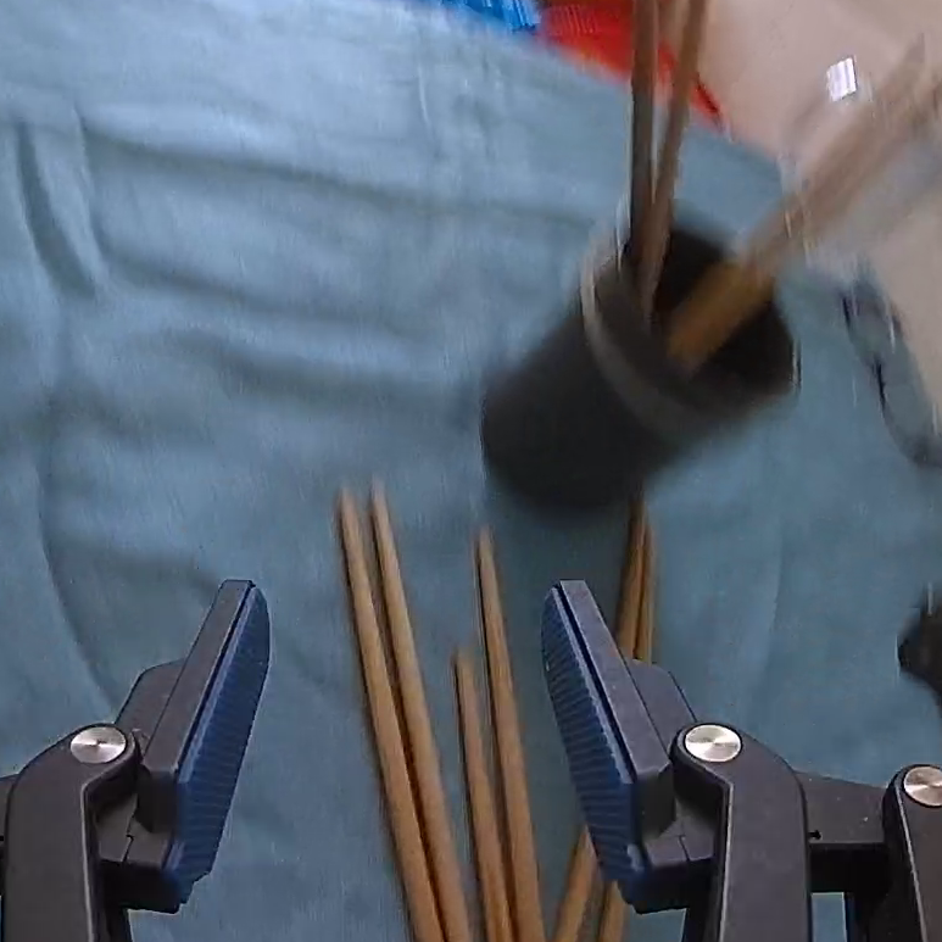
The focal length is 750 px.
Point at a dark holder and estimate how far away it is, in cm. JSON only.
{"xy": [598, 405], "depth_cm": 23.3}
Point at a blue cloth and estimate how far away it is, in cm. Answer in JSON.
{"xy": [179, 240], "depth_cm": 28.9}
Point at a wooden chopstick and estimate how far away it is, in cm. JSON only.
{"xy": [402, 818], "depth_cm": 19.9}
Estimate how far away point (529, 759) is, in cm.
22.8
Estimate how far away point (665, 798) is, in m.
0.070
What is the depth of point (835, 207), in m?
0.230
